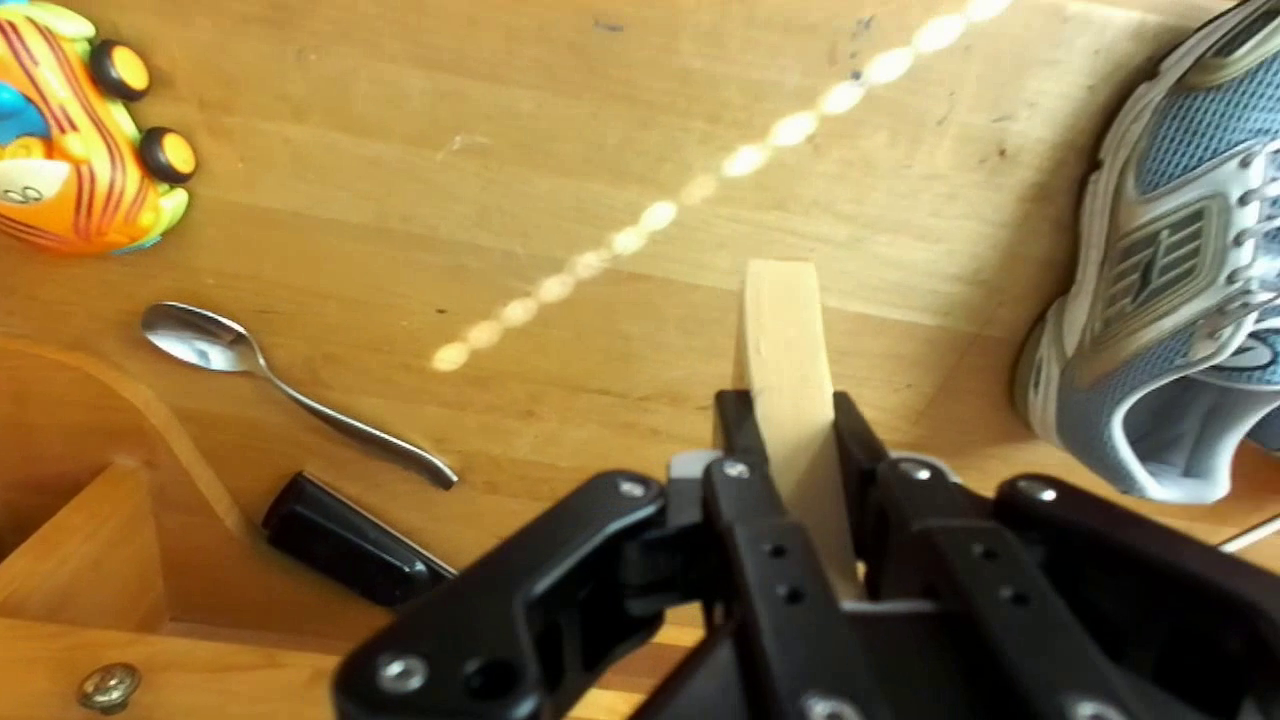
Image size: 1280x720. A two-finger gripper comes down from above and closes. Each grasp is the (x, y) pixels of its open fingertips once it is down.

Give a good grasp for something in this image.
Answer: [[338, 594], [392, 510]]

